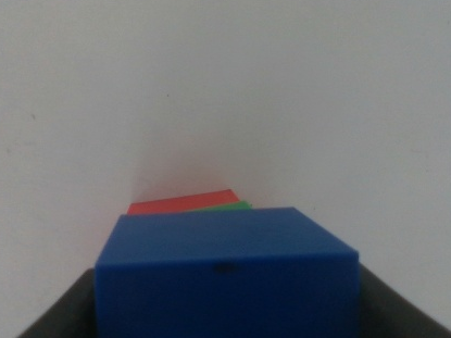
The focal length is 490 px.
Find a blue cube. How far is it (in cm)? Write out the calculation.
Position in the image: (227, 286)
Edges: (96, 291), (358, 291)
Size in the image = 358 - 96 = 262 px
Real size ≈ 5.5 cm
Depth = focal length · real size / size in the image = 490 · 5.5 / 262 = 10.3 cm
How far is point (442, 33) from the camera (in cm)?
25.8
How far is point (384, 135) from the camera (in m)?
0.258
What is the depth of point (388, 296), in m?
0.098
